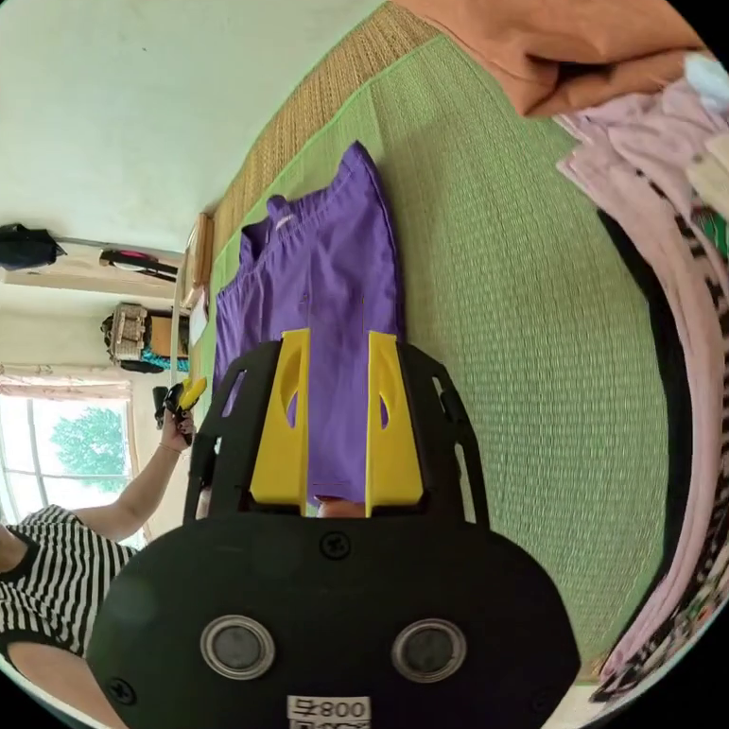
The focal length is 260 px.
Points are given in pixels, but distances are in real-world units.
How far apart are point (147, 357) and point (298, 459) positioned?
2.81 m

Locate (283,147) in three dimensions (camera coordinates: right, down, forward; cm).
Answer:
(-16.6, -46.3, 43.1)

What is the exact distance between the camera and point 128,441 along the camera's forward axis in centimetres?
224.3

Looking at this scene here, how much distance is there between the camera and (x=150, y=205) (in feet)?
2.34

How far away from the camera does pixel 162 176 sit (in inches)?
23.00

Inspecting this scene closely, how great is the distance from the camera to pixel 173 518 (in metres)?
2.39

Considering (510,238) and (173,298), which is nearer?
(510,238)

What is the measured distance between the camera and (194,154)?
0.54 m

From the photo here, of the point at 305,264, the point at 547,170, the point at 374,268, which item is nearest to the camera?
the point at 547,170

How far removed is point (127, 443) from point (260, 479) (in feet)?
11.97

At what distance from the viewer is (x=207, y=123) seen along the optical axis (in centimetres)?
44.1

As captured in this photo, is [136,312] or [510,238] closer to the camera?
[510,238]

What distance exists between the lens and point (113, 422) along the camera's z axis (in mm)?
2157

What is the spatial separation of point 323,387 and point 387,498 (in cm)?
25.1

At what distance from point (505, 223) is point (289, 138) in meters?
0.51

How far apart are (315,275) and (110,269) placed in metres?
1.97

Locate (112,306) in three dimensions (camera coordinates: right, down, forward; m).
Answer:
(-2.389, -0.501, 1.757)

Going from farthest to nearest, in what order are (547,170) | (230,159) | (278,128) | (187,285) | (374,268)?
(187,285) > (230,159) > (278,128) > (374,268) > (547,170)

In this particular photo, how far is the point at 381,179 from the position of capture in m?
0.25

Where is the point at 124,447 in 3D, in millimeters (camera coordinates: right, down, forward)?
(-2799, 1073, 2245)

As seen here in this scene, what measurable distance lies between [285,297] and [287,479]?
1.116ft

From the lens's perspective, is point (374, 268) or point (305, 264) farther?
point (305, 264)

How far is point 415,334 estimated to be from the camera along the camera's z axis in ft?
0.75
